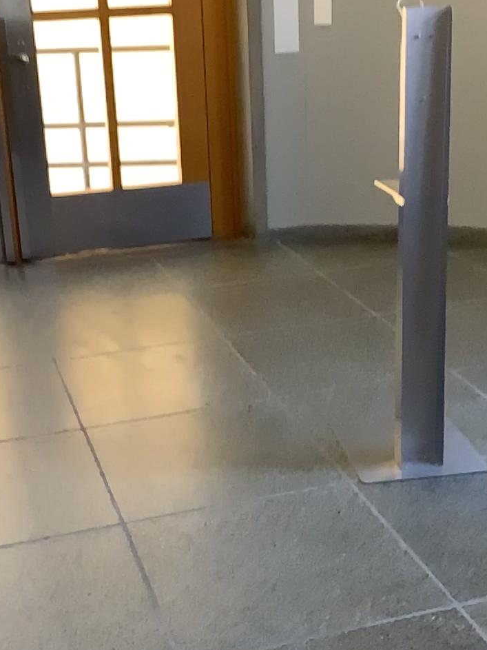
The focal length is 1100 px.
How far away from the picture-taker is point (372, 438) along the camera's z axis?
3549 mm

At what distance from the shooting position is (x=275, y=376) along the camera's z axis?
4.04 metres

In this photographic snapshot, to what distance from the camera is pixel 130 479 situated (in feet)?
10.9

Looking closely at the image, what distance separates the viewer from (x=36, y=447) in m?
3.55

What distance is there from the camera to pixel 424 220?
315 cm

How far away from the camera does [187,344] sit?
438cm

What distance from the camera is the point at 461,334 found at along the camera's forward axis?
170 inches

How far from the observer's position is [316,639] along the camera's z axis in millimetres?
2558

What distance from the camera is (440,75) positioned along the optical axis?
308 cm
